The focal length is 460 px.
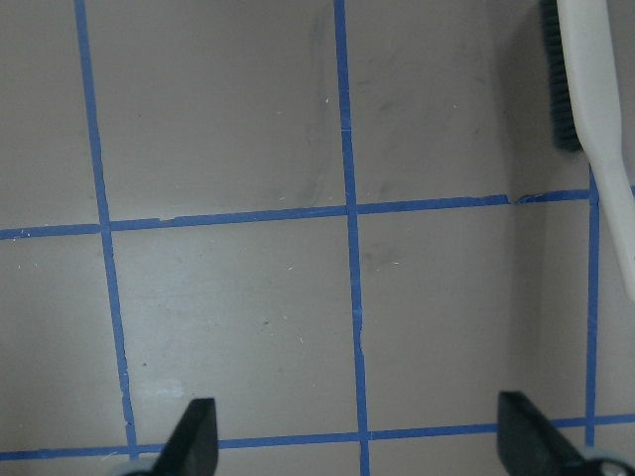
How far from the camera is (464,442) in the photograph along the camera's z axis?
19.10 inches

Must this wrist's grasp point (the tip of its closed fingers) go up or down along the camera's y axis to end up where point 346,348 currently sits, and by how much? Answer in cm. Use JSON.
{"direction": "down", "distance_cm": 5.4}

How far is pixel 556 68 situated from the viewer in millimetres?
431

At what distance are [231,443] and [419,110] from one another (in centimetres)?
39.0

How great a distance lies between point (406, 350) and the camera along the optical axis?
471mm

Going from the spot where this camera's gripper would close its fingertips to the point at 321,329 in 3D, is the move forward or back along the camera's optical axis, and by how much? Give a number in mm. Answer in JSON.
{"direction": "forward", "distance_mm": 308}

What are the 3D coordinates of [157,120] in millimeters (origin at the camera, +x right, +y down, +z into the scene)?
(-154, -114, 440)

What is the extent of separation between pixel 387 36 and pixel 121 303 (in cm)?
36.8

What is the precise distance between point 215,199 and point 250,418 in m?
0.23

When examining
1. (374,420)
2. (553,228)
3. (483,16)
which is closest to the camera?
(483,16)

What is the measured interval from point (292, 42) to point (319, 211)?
161mm

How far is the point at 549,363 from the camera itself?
0.47 meters

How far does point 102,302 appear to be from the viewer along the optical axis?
0.47m

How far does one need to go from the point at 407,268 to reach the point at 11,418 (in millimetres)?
445

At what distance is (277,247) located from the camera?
1.500 ft

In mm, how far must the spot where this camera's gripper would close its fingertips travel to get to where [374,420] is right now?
351

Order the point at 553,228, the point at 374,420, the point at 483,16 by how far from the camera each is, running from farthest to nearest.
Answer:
the point at 374,420
the point at 553,228
the point at 483,16

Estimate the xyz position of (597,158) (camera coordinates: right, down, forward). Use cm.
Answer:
(23.7, -6.9, 39.0)

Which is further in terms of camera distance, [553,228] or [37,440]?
[37,440]

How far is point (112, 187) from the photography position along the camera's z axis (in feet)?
1.48

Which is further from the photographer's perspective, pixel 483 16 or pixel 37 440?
pixel 37 440

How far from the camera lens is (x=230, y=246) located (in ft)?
1.50

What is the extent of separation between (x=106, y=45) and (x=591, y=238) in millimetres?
503

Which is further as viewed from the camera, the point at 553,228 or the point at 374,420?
the point at 374,420

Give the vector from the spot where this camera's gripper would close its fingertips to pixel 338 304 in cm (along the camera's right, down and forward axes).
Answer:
(0.8, 0.8, 30.5)

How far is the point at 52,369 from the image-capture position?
477 mm

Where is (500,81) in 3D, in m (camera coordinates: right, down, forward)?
(0.171, -0.149, 0.433)
